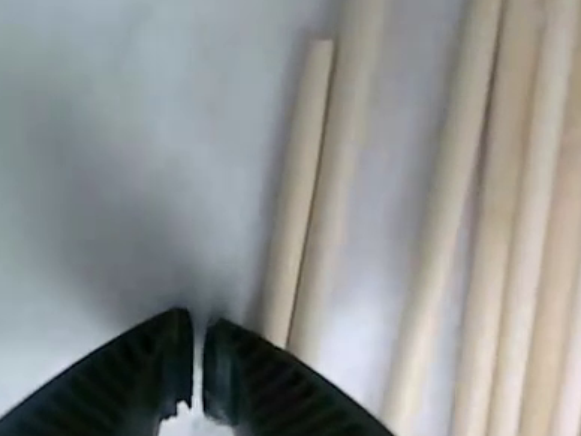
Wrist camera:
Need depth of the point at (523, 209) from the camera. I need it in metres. 0.132 m
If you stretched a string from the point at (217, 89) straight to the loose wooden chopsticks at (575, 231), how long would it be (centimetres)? 7.3 cm
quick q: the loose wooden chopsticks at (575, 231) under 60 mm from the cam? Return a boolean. false
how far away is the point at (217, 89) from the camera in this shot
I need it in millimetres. 122 mm
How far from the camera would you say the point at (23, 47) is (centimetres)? 11.4 cm
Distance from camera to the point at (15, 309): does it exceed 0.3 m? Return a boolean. false
